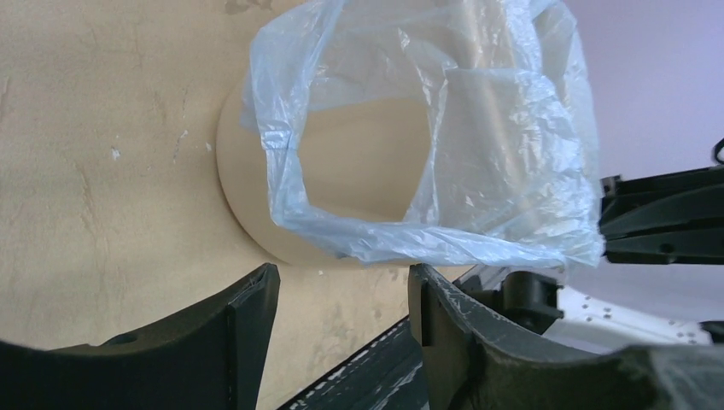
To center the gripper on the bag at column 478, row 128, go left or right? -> Right.
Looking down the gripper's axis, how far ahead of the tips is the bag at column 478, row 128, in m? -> Approximately 0.05 m.
